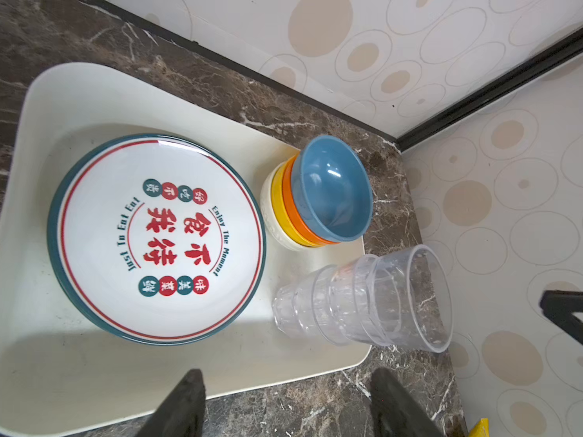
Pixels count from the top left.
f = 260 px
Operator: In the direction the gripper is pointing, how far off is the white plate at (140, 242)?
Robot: 166 mm.
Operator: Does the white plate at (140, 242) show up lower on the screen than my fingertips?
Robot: No.
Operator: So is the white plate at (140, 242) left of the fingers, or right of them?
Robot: Left.
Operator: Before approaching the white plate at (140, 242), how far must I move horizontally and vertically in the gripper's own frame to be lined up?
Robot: Left: 140 mm and down: 33 mm.
